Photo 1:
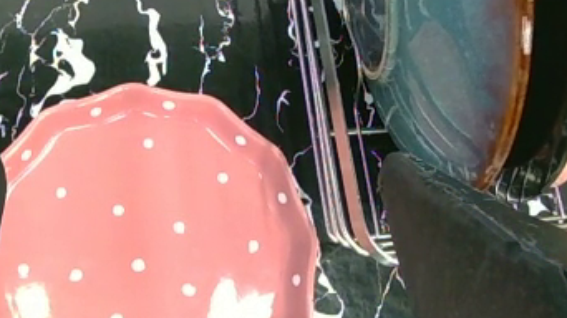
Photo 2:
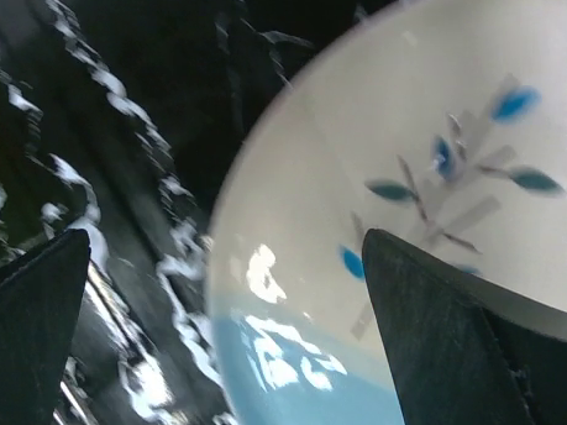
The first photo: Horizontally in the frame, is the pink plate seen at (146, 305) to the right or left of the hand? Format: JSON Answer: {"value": "left"}
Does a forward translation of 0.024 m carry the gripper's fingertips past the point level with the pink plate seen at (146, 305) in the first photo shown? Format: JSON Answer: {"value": false}
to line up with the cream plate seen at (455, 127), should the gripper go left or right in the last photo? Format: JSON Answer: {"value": "right"}
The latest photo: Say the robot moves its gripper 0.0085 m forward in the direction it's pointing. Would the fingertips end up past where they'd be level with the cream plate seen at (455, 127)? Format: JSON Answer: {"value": false}
